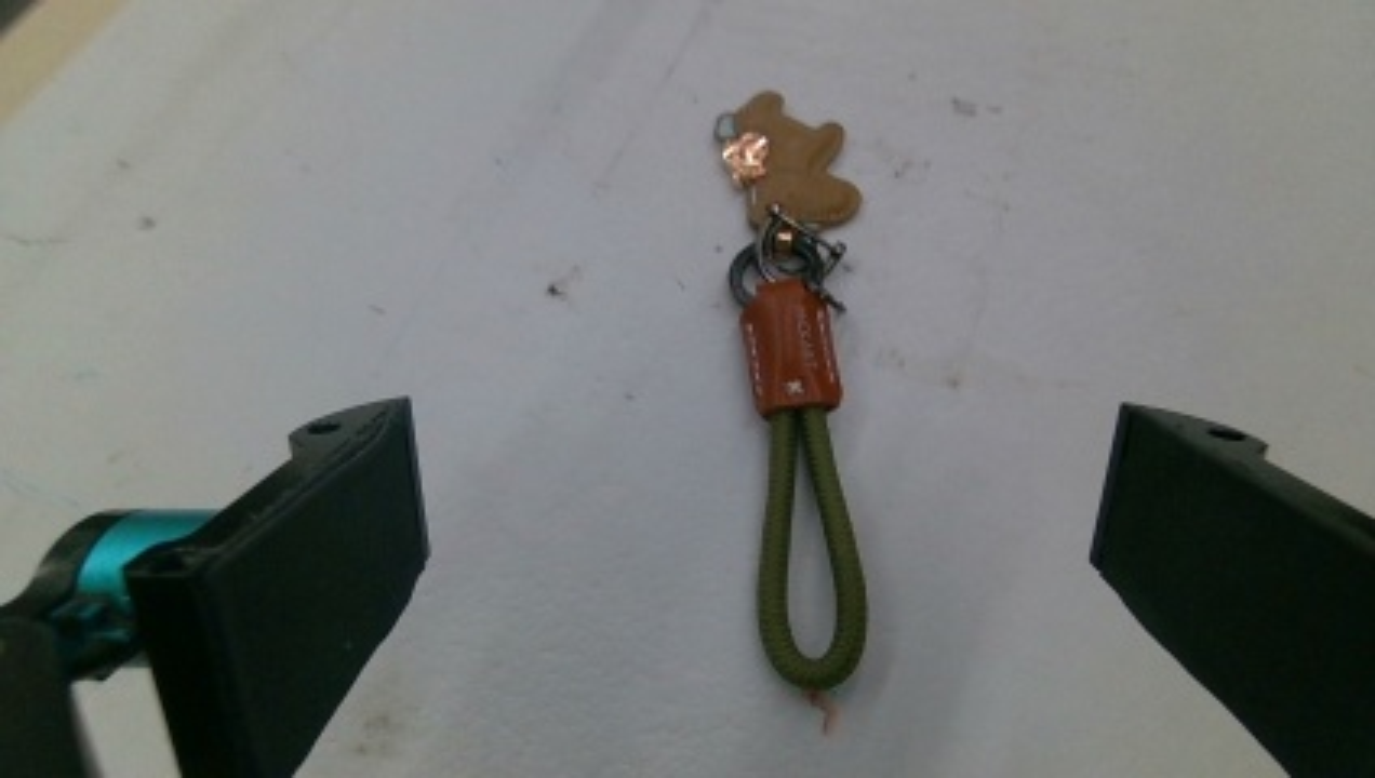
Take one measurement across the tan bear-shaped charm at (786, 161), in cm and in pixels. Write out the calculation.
Actual size: about 3.7 cm
Endpoints: (733, 177), (839, 146)
Apparent size = sqrt((839 - 733)^2 + (177 - 146)^2) = 110 px
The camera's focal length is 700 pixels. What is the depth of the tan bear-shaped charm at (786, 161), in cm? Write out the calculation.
Depth = focal length * actual size / apparent size = 700 * 3.7 / 110 = 23.5 cm
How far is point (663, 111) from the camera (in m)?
0.25
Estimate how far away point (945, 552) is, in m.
0.17
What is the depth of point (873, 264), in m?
0.21
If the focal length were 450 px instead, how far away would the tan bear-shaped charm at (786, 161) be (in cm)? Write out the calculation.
Depth = focal length * actual size / apparent size = 450 * 3.7 / 110 = 15.1 cm
